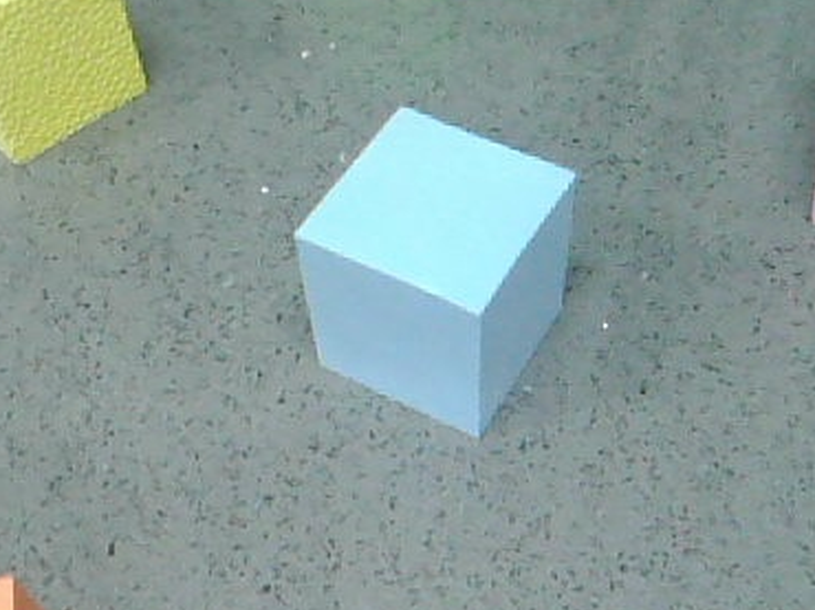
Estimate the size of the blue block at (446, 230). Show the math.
True size: about 8.3 cm
Opposite edges: (373, 389), (489, 141)
Size in the image = sqrt((489 - 373)^2 + (389 - 141)^2) = 274 px
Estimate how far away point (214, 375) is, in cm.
35.1
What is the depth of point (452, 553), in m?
0.31
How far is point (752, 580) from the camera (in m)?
0.31
